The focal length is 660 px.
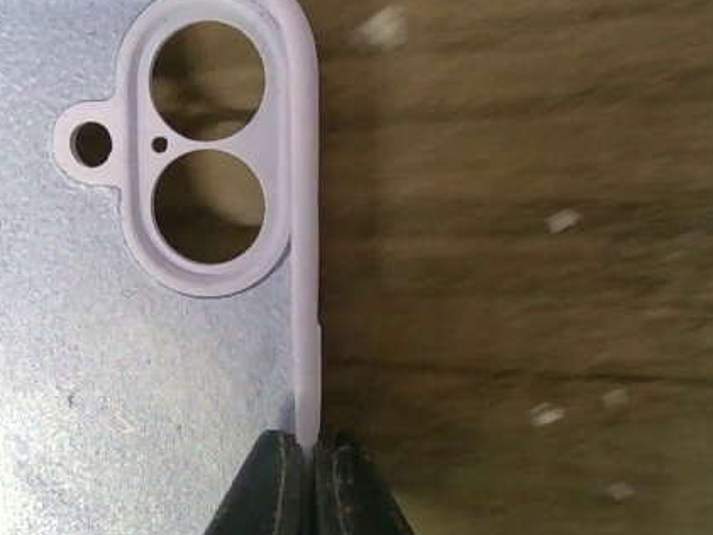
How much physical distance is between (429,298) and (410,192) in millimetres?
15

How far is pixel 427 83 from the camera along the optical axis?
89mm

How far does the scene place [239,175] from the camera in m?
0.11

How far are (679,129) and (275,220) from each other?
0.189 feet

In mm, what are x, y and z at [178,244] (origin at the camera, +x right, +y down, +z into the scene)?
(-31, -4, 112)

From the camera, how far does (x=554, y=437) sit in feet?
0.31

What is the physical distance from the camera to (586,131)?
8.6 cm

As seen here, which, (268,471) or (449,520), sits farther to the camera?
(449,520)

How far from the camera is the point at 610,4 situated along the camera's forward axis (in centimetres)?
8.3

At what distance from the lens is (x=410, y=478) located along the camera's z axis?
101 millimetres

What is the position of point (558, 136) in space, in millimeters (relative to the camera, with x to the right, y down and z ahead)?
(26, -17, 87)

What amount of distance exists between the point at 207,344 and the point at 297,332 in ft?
0.06

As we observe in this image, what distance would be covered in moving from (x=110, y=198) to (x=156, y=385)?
0.03 m

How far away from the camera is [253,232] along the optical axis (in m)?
0.11

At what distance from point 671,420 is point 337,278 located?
0.158ft

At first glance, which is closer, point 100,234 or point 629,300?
point 629,300

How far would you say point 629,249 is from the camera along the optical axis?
0.289ft

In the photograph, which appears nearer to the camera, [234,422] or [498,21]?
[498,21]

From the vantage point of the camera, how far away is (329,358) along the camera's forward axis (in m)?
0.10

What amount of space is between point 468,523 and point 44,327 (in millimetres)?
78

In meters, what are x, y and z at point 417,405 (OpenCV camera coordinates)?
(0.009, 0.020, 0.099)

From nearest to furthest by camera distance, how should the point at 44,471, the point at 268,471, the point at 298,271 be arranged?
the point at 268,471, the point at 298,271, the point at 44,471

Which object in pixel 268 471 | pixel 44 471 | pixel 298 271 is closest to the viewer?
pixel 268 471
